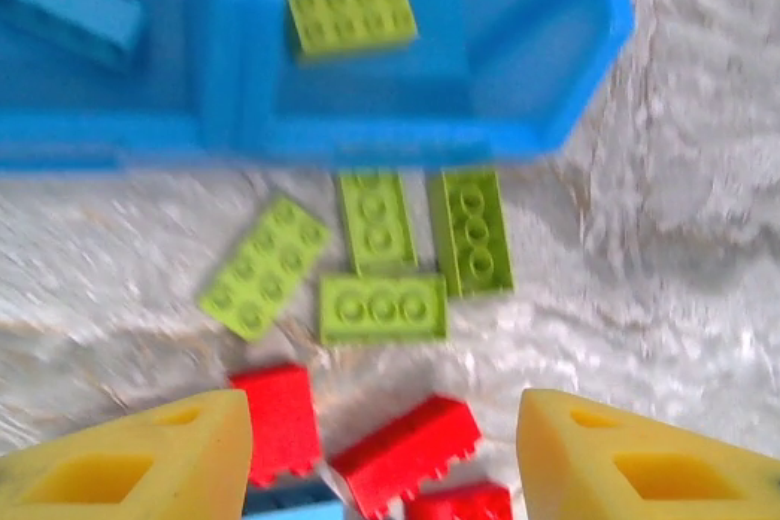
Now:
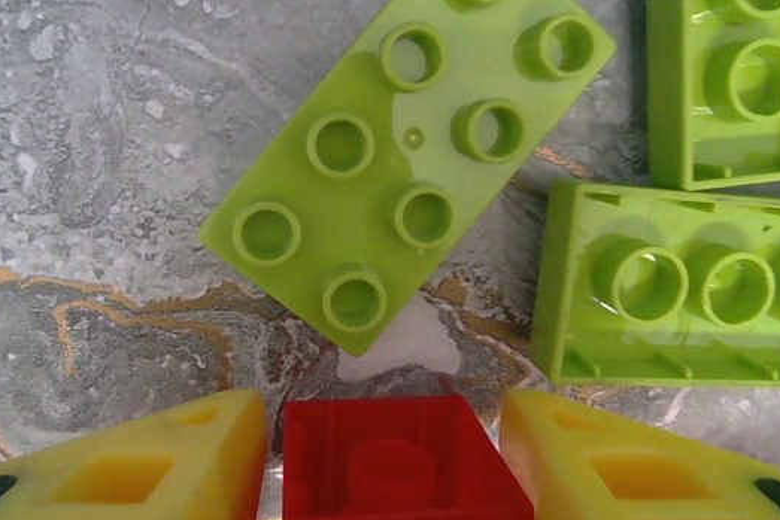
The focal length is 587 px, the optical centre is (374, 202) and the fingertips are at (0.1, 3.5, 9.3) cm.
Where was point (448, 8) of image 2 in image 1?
[276, 223]
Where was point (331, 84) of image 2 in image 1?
[240, 250]
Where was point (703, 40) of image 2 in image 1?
[361, 229]
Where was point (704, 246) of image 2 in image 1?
[371, 295]
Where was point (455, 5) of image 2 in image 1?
[278, 222]
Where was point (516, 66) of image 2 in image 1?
[299, 240]
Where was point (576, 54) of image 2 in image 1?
[318, 236]
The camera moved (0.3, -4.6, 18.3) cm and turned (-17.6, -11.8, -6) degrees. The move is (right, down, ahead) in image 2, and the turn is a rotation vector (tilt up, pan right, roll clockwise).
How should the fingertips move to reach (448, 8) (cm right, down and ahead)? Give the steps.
Match in image 1: (276, 223)
Lens distortion: small
Corrected for the turn = (276, 223) rotated by (17.6, 11.8, 6) degrees = (405, 35)
Disparity in x = 405 - 448 = -43 px
Pixels from centre = 405 - 374 = 31 px
Depth = (focal length * move right - pixels from centre * move ahead) / disparity = (587 * 0.3 - 31 * 18.3) / (-43) = (176.1 - 567.3) / (-43) = -391.2 / (-43) = 9.1 cm
Right of the camera = (x - centre x) * depth / focal length = (448 - 374) * 9.1 / 587 = 1.1 cm
Down from the camera = (y - centre y) * depth / focal length = (8 - 202) * 9.1 / 587 = -3.0 cm
Offset = (right, down, depth) - fingertips = (1.1, -3.0, 9.1) - (0.1, 3.5, 9.3) = (1.0, -6.5, -0.2) cm
If I closed now, would that point be between the fingertips? no
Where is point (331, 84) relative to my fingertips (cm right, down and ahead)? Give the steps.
Match in image 1: (240, 250)
Lens distortion: small
Corrected for the turn = (240, 250) rotated by (17.6, 11.8, 6) degrees = (367, 60)
Disparity in x = 367 - 331 = 36 px
Pixels from centre = 367 - 374 = -7 px
Depth = (focal length * move right - pixels from centre * move ahead) / disparity = (587 * 0.3 - (-7) * 18.3) / 36 = (176.1 - (-128.1)) / 36 = 304.2 / 36 = 8.4 cm
Right of the camera = (x - centre x) * depth / focal length = (331 - 374) * 8.4 / 587 = -0.6 cm
Down from the camera = (y - centre y) * depth / focal length = (84 - 202) * 8.4 / 587 = -1.7 cm
Offset = (right, down, depth) - fingertips = (-0.6, -1.7, 8.4) - (0.1, 3.5, 9.3) = (-0.7, -5.2, -0.9) cm
If I closed now, would that point be between the fingertips? no
